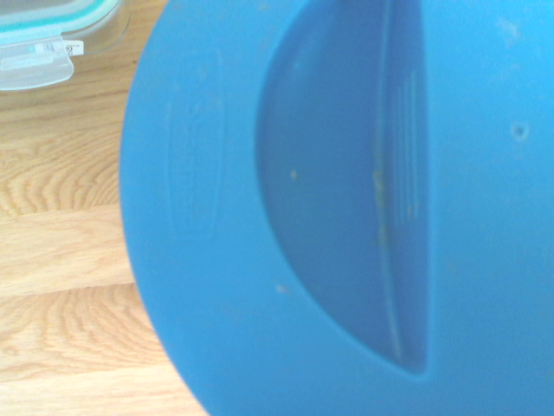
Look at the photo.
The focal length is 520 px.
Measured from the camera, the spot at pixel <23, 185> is 0.333 meters away.
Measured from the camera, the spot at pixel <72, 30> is 0.284 meters away.
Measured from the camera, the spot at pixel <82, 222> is 0.329 meters away.
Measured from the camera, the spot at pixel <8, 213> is 0.330 meters away.
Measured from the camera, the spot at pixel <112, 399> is 0.312 meters away.
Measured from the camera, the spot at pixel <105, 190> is 0.332 meters away.
